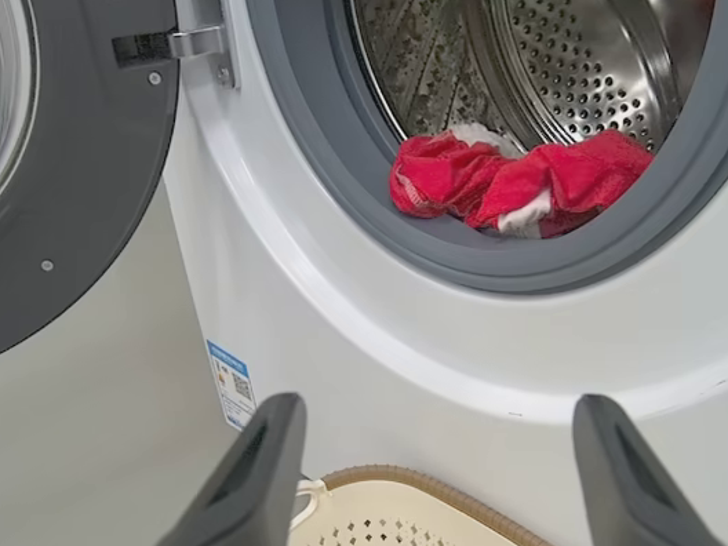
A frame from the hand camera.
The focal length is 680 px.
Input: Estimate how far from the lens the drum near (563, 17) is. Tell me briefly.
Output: Maybe 715 mm.
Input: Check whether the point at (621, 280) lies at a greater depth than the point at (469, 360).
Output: No
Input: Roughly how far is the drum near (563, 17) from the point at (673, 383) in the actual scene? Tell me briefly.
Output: Looks like 493 mm.
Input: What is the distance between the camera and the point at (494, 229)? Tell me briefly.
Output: 452 mm or so.
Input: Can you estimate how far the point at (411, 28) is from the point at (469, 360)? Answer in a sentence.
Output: I'd say 397 mm.
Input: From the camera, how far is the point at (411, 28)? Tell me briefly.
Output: Depth: 711 mm.
